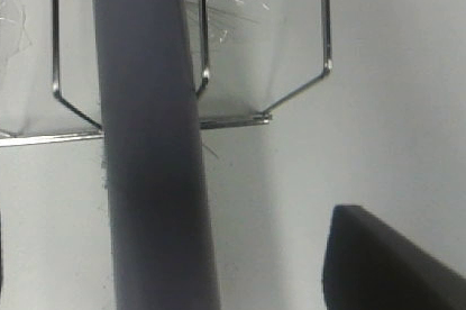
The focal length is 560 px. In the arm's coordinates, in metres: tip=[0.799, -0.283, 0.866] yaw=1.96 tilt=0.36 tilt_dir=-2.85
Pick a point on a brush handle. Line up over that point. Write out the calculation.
Brush handle: pixel (146, 130)
Where the gripper would land: (156, 211)
Error right in the picture: about -0.002 m
Error up in the picture: about 0.022 m
Picture right, in the arm's axes = (cos(yaw), sin(yaw)) = (cos(1.96), sin(1.96)) = (-0.379, 0.925)
Picture up, in the arm's axes = (-sin(yaw), cos(yaw)) = (-0.925, -0.379)
Move = error right * picture right + error up * picture up = -0.002 * (-0.379, 0.925) + 0.022 * (-0.925, -0.379) = (-0.020, -0.010) m
Target = tip + move = (0.799, -0.283) + (-0.020, -0.010) = (0.779, -0.293) m
Length of the move = sqrt((-0.020)^2 + (-0.010)^2) = 0.022 m
Lined up before the move (within 0.02 m)? 0.022 >= 0.02, so no
